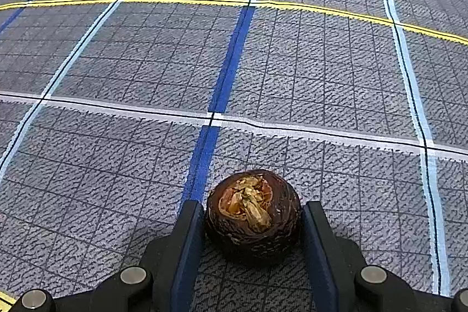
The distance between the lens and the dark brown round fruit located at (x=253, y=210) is 0.105 metres.
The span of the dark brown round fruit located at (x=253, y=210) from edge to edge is 0.031 metres.
